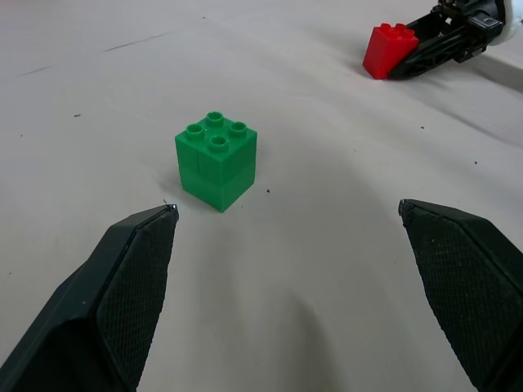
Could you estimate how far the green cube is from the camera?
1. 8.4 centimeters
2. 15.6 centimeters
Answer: 2
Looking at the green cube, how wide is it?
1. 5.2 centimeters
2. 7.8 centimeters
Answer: 1
